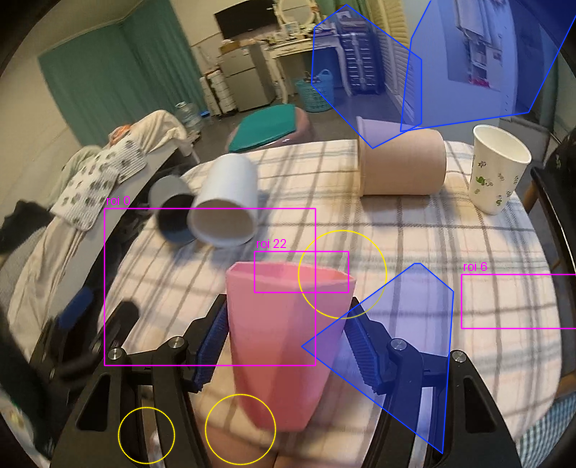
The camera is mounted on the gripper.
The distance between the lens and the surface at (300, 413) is 3.9 inches.
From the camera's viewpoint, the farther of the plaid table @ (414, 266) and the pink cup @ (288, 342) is the plaid table.
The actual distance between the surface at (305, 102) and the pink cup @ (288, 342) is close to 81.4 inches.
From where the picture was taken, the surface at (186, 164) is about 65.7 inches away.
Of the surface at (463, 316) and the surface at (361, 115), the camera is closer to the surface at (463, 316).
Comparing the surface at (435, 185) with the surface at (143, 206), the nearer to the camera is the surface at (435, 185).
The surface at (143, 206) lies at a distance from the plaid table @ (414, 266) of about 63.9 inches.
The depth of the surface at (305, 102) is 67.0 inches.
